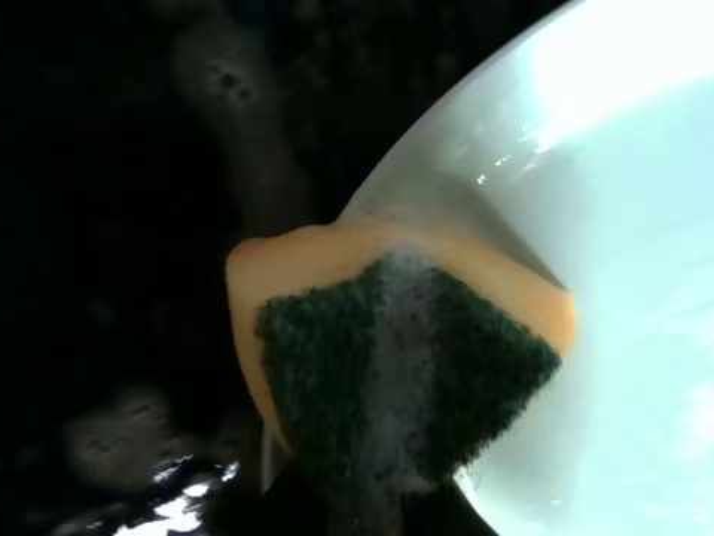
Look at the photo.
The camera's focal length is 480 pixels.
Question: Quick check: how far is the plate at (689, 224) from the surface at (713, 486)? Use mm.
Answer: 70 millimeters

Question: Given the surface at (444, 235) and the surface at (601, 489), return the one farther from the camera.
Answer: The surface at (601, 489)

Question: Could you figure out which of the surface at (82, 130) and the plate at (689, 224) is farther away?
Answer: The plate at (689, 224)

